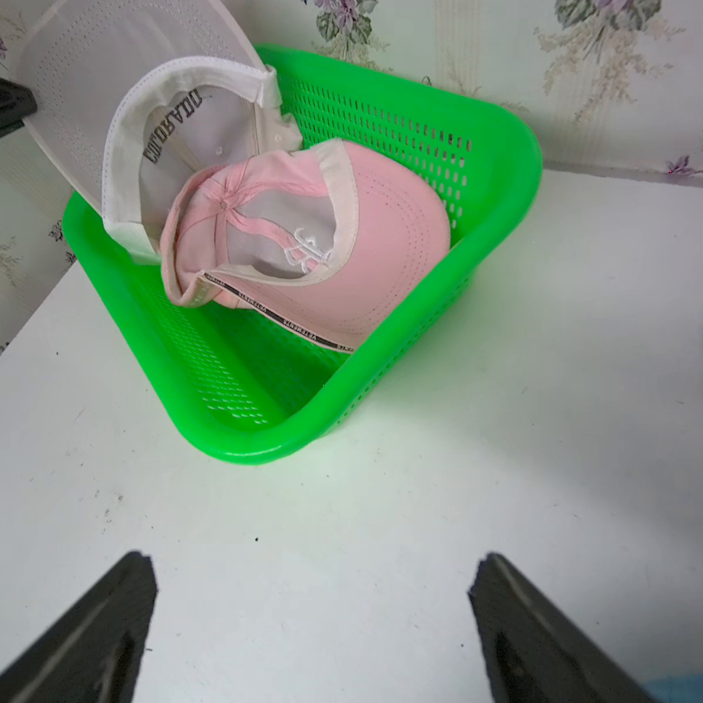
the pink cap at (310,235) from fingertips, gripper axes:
right: 0.1 in, up: 0.5 in, forward: 11.9 in
